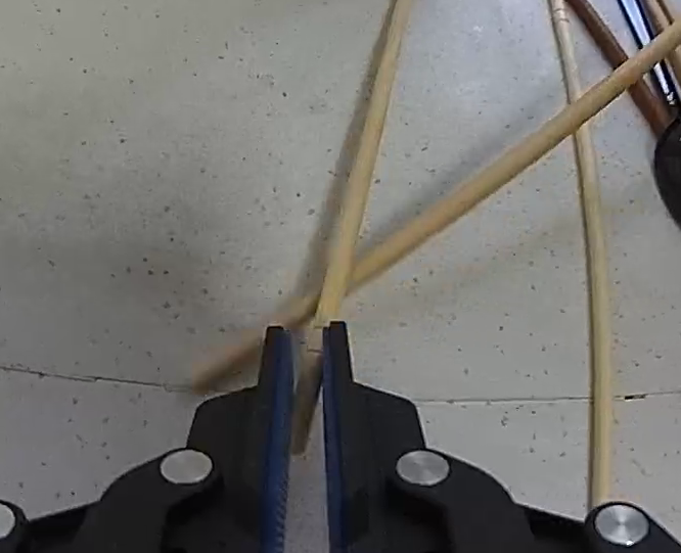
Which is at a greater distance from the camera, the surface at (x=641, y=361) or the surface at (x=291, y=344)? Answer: surface at (x=641, y=361)
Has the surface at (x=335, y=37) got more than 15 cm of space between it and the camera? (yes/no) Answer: yes
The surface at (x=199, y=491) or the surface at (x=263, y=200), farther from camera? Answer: surface at (x=263, y=200)
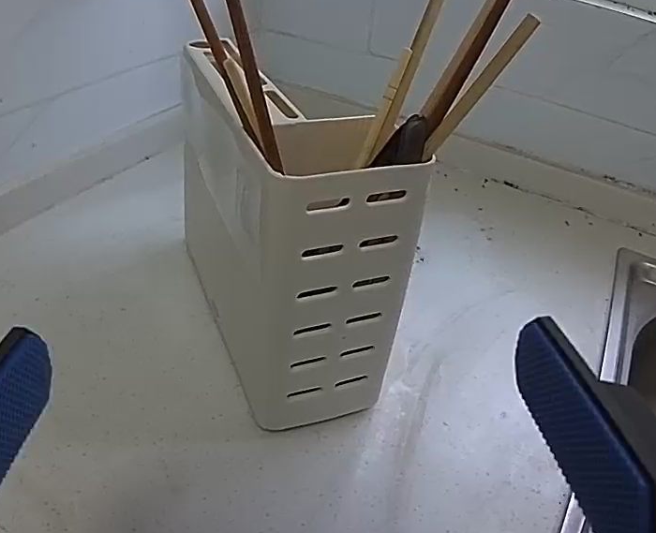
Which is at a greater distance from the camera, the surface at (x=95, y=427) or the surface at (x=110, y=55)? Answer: surface at (x=110, y=55)
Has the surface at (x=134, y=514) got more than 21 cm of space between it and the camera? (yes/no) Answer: yes
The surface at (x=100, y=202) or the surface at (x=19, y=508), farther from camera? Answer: surface at (x=100, y=202)
